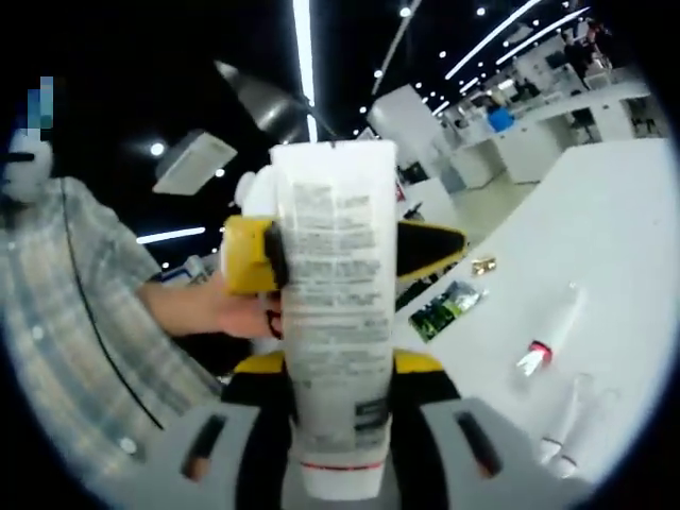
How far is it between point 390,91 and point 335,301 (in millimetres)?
5414

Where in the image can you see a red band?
[547,358]

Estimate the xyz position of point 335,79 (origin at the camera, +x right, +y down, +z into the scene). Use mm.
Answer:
(-84, -2761, 2739)

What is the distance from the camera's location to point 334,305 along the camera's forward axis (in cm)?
7.8

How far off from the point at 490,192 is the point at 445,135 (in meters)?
1.341

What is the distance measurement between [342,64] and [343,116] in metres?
1.707

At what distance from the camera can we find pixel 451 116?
391.2 cm

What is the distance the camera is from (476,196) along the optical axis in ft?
9.411

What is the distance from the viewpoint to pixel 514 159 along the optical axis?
1924 mm

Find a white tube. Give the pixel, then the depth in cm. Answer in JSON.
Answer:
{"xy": [335, 309], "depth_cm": 7.8}

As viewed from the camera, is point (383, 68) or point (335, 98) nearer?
point (383, 68)

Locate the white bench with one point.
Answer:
(596,243)

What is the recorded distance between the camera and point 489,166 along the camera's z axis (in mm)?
2830

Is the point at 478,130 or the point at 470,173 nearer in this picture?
the point at 478,130

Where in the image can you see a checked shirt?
(64, 320)

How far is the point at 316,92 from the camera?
2.865 metres

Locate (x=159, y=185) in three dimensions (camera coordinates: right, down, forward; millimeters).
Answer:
(-2067, -776, 1836)

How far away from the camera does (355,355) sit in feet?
0.260

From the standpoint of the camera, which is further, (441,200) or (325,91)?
(325,91)

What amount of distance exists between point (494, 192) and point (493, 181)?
59.0 cm

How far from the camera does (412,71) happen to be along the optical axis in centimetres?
340.8
